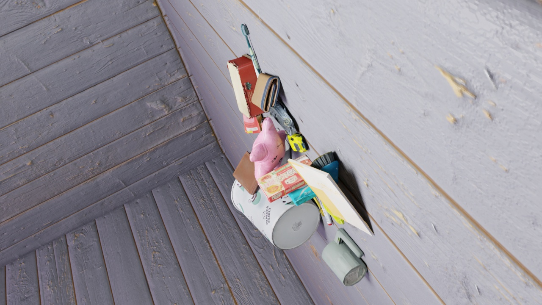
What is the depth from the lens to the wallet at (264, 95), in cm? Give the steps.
Edges: (273, 75), (263, 112)
Physical size across the line of sight ~ 9.8 cm
Size in pixels = sqrt((273 - 263)**2 + (112 - 75)**2) = 38 px
Focal length ~ 390 px
Depth = focal length * physical size / size in pixels = 390 * 9.8 / 38 = 100.6 cm
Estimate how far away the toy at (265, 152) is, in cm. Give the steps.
Edges: (277, 130), (256, 179)
Physical size across the line of sight ~ 15.0 cm
Size in pixels = sqrt((277 - 256)**2 + (179 - 130)**2) = 53 px
Depth = focal length * physical size / size in pixels = 390 * 15.0 / 53 = 110.4 cm
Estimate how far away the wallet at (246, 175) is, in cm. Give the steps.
Edges: (246, 151), (253, 195)
Physical size across the line of sight ~ 14.5 cm
Size in pixels = sqrt((253 - 246)**2 + (195 - 151)**2) = 45 px
Depth = focal length * physical size / size in pixels = 390 * 14.5 / 45 = 125.7 cm
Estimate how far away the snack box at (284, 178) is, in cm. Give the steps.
Edges: (260, 188), (311, 162)
Physical size across the line of sight ~ 15.3 cm
Size in pixels = sqrt((311 - 260)**2 + (188 - 162)**2) = 57 px
Depth = focal length * physical size / size in pixels = 390 * 15.3 / 57 = 104.7 cm
